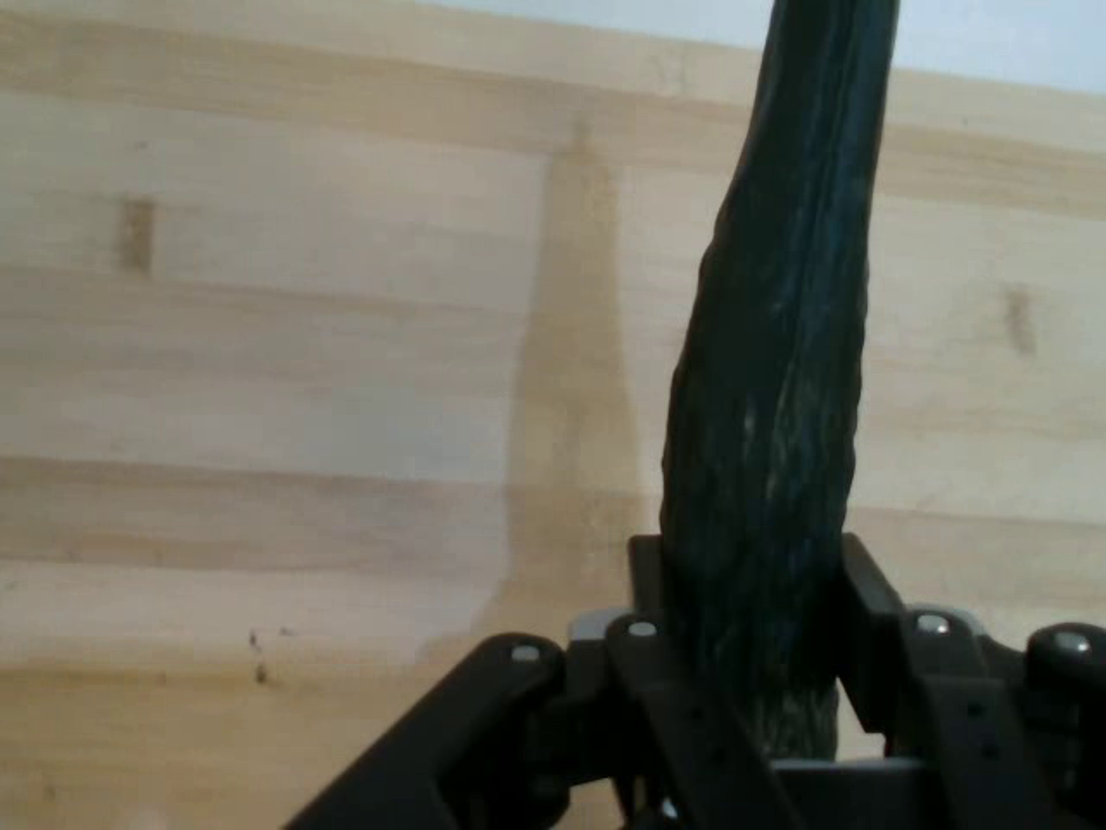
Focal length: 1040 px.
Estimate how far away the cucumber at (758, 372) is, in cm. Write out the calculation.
True span ≈ 2.8 cm
Endpoints: (677, 365), (861, 381)
Span in pixels = √((861 − 677)² + (381 − 365)²) = 185 px
Distance from the camera = focal length × true span / span in pixels = 1040 × 2.8 / 185 = 15.7 cm
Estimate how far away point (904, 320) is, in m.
0.31
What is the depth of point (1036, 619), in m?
0.29
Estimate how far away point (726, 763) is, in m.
0.10
